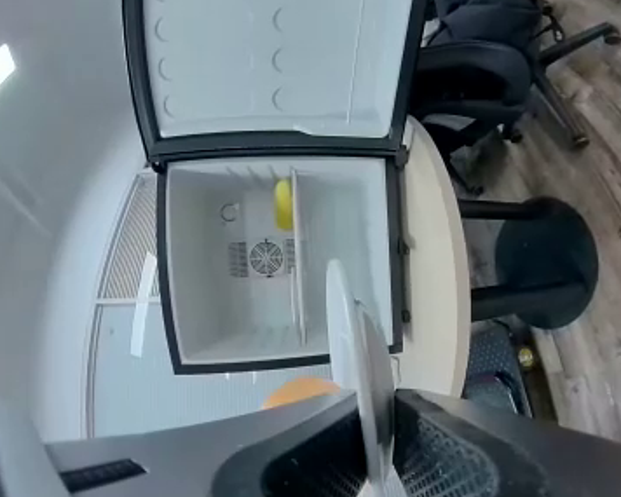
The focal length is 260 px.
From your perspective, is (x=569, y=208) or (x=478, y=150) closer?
(x=569, y=208)

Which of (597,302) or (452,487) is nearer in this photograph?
(452,487)

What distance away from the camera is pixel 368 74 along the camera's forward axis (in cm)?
35.7

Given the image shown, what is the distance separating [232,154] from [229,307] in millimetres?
387

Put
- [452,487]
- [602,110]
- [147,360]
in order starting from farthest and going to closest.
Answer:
1. [147,360]
2. [602,110]
3. [452,487]

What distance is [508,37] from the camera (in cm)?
39.1

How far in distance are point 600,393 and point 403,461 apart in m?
1.044

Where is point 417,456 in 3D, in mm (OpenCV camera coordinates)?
(33, 72, 69)

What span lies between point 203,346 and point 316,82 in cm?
52.9

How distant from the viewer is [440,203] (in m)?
0.354

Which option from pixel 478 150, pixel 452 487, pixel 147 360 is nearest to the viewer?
pixel 452 487

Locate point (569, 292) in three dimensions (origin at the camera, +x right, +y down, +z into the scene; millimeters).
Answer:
(798, 130, 557)

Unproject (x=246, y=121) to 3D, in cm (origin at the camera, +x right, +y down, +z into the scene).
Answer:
(-10.8, -20.2, 41.5)

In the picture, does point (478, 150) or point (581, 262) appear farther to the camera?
point (478, 150)

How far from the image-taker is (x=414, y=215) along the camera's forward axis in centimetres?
45.7

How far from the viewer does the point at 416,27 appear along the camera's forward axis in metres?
0.286

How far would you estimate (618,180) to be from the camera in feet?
1.409

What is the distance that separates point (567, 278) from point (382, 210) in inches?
29.64

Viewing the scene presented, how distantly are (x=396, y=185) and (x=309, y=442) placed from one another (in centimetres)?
49.7

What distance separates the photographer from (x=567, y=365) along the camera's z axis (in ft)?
1.964

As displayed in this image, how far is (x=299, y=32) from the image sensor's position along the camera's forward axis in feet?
1.074

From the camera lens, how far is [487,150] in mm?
1042

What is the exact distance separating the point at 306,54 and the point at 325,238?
0.425m
